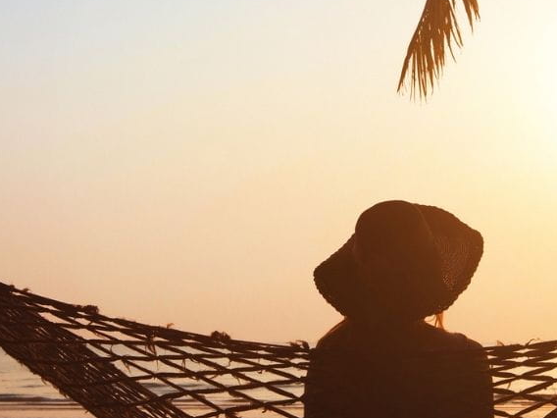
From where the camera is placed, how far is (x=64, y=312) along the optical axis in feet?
7.20

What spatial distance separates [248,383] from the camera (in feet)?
6.96

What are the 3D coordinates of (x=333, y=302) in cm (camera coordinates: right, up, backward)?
(10, -17, -205)

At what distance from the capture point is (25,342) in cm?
227

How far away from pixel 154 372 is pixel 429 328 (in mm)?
588

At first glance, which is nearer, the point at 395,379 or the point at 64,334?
the point at 395,379

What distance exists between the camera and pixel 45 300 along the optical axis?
2.19 metres

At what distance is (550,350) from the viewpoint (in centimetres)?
207

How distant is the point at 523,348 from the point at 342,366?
1.16 ft

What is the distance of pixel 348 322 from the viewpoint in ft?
6.64

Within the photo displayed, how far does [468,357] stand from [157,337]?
62 centimetres

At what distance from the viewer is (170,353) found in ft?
7.19

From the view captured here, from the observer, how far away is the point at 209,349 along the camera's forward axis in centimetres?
217

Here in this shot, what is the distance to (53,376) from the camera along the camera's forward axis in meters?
2.35

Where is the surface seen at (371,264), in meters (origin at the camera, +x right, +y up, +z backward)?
(0.16, -0.09, -1.89)

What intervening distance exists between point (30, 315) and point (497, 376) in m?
0.91

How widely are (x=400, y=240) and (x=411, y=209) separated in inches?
2.7

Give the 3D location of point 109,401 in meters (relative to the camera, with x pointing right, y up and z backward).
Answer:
(-0.35, -0.40, -2.37)

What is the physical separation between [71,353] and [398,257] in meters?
0.77
